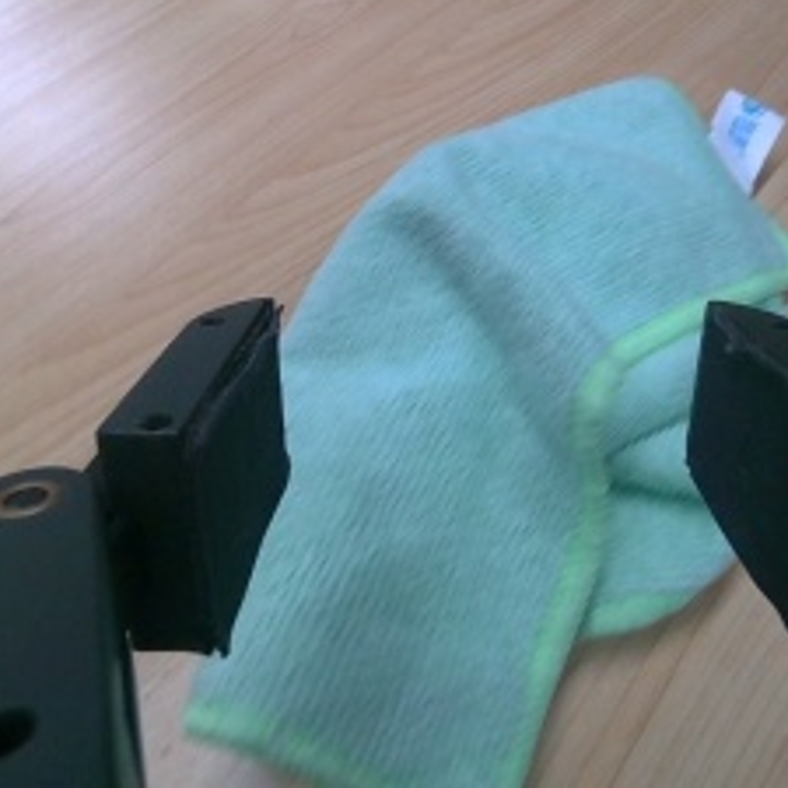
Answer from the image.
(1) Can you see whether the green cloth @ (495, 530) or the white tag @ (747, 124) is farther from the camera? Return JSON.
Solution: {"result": "white tag"}
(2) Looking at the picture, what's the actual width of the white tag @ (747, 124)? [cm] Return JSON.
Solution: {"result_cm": 2}
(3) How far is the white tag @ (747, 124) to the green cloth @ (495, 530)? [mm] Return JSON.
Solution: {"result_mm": 157}
